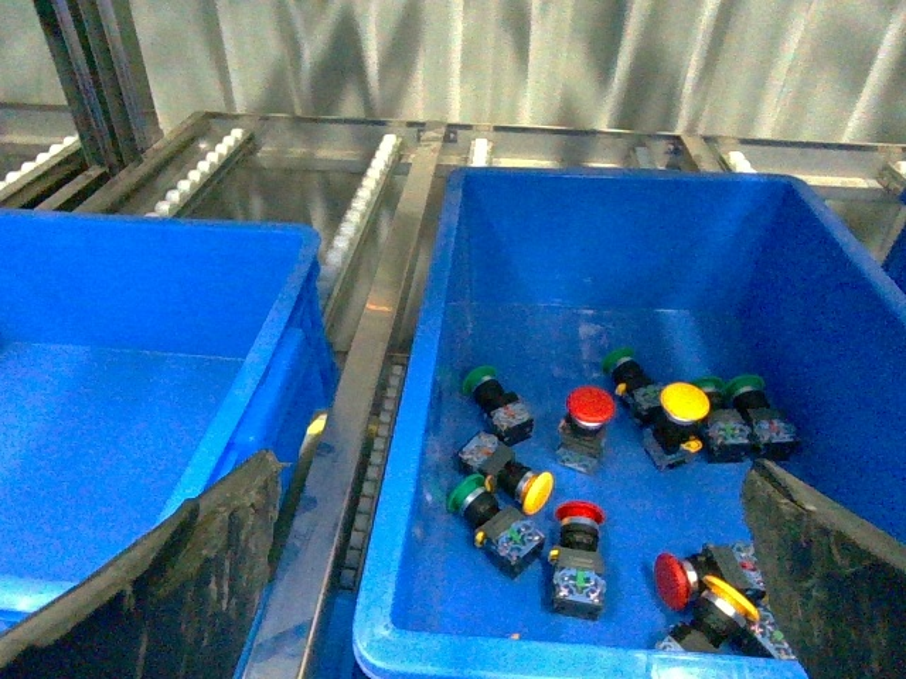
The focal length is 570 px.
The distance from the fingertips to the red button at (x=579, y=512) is 15 in.
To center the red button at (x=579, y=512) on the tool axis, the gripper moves 4 in right and 10 in down.
